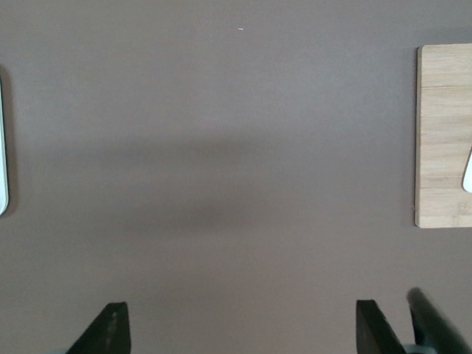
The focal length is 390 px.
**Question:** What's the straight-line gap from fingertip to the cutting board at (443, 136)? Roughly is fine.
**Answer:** The fingertips are 43 centimeters from the cutting board at (443, 136).

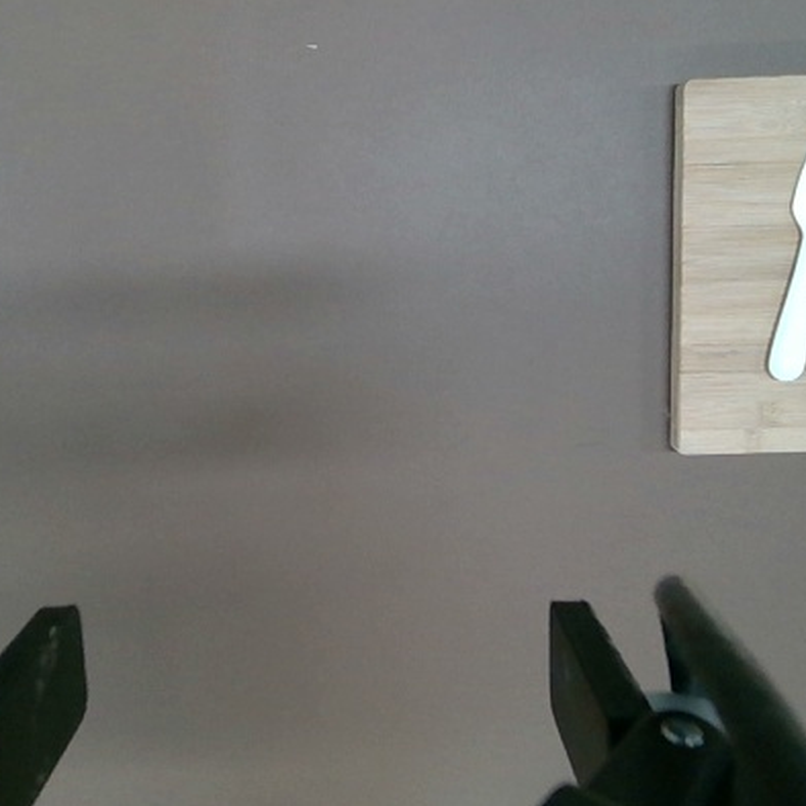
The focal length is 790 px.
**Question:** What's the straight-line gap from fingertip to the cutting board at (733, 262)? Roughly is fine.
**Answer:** The fingertips are 43 centimeters from the cutting board at (733, 262).

